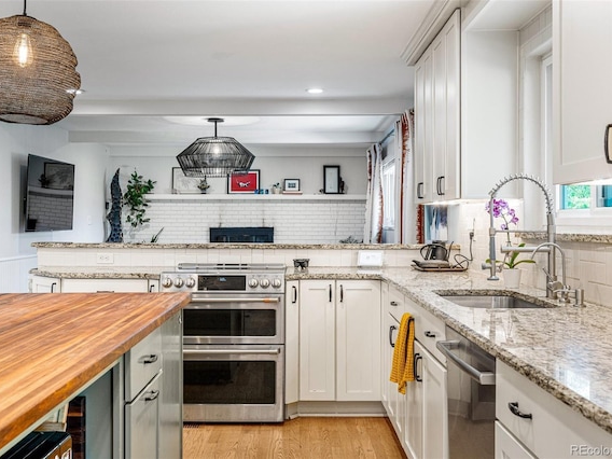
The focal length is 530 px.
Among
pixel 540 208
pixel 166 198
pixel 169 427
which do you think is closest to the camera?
pixel 169 427

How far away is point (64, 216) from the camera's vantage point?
259 inches

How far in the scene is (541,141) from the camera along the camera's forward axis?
2737 mm

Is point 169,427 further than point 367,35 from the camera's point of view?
No

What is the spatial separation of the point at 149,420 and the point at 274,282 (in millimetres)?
1560

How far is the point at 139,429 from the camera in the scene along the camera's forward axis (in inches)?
65.9

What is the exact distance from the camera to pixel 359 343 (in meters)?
3.37

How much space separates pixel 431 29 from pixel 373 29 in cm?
41

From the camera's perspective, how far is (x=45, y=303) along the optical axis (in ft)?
6.66

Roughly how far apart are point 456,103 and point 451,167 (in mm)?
335

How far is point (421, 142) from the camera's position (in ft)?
11.6

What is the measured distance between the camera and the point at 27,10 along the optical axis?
3.01m

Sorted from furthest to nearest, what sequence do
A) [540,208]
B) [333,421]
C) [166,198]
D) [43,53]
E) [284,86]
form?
[166,198] > [284,86] > [333,421] > [540,208] > [43,53]

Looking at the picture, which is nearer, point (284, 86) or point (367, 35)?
point (367, 35)

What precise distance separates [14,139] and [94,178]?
216cm

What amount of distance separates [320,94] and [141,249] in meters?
2.32

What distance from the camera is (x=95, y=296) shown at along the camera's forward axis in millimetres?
2238

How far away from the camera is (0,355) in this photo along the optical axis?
126cm

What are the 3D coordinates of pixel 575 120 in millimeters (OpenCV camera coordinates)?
(831, -337, 1638)

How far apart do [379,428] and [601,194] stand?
73.3 inches

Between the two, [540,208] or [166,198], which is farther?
[166,198]

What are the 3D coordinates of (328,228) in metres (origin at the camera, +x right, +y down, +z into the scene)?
(0.35, -0.01, 8.44)

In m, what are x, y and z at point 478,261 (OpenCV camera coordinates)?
(1.09, 0.20, 3.35)
